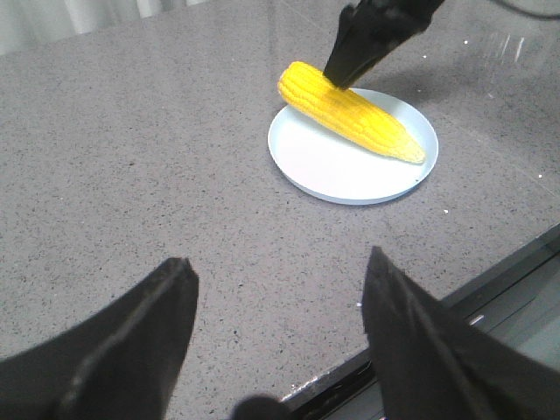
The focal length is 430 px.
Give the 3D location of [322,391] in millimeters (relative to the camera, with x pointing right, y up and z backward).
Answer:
(31, -151, -324)

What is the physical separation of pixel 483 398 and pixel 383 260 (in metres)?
0.045

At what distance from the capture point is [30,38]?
0.669 meters

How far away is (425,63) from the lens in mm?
595

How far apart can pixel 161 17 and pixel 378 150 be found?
1.517 feet

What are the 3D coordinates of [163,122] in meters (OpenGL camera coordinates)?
(-0.143, 0.083, -0.524)

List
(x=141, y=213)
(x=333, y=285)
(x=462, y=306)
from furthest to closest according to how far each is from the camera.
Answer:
1. (x=141, y=213)
2. (x=462, y=306)
3. (x=333, y=285)

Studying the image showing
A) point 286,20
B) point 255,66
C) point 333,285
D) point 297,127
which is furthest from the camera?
point 286,20

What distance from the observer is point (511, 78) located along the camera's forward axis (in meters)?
0.563

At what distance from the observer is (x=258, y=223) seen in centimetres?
41.2

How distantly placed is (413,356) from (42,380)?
67 millimetres

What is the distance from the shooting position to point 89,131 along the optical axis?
0.515 meters

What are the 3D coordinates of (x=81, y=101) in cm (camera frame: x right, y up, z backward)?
(-25.7, 11.6, -55.9)

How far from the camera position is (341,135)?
18.71 inches

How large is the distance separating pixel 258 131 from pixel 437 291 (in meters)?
0.265

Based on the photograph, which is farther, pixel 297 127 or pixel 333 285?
pixel 297 127

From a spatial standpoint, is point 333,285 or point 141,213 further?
point 141,213

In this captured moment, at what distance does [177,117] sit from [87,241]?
194mm

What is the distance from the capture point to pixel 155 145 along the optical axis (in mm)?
495

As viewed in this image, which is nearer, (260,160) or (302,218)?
(302,218)

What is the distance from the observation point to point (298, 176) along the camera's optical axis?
0.447 m

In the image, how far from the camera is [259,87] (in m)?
0.568

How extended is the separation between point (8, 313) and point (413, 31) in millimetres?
416
